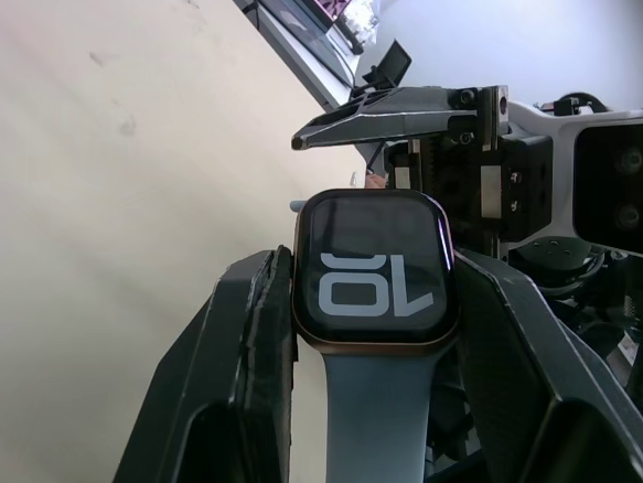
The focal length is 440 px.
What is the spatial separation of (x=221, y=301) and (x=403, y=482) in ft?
0.191

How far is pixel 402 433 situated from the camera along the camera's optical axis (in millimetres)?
91

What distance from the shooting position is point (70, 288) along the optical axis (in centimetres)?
14.5

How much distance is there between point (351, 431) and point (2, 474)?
0.278 feet

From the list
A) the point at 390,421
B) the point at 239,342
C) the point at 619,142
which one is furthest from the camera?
the point at 619,142

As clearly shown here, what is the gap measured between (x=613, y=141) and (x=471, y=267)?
0.086 meters

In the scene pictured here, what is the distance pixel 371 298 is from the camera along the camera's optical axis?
0.283ft

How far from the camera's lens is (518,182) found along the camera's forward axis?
0.142 meters

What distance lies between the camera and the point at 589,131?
0.137 meters

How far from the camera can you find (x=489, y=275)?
80 mm

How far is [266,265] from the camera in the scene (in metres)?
0.093

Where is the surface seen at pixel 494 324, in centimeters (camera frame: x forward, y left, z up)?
(7.2, -2.9, -1.4)

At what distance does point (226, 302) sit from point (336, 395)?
0.109ft

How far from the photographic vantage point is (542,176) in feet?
0.474

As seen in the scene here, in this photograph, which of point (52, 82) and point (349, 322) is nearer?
point (349, 322)

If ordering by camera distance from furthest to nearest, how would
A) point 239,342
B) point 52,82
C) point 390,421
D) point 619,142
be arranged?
point 52,82 → point 619,142 → point 390,421 → point 239,342

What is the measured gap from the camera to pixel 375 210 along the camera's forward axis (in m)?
0.103

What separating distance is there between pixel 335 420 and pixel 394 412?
1.2 centimetres

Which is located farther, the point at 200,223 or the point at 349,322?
the point at 200,223

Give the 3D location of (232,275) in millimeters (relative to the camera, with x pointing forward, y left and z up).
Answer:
(84, 17, -6)

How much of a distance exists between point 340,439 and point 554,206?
0.115 metres

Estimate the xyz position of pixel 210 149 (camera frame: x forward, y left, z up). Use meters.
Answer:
(0.262, 0.067, 0.056)

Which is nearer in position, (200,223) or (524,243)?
(524,243)
